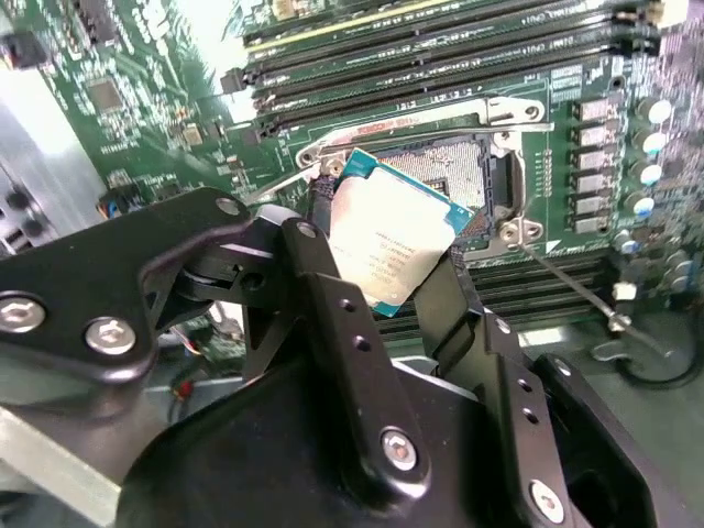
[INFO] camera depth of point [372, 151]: 18.5 centimeters
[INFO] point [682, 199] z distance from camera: 19.1 centimeters
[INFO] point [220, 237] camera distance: 9.7 centimeters
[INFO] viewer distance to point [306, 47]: 16.1 centimeters
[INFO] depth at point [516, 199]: 19.3 centimeters
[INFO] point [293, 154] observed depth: 18.8 centimeters
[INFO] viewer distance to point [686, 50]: 15.8 centimeters
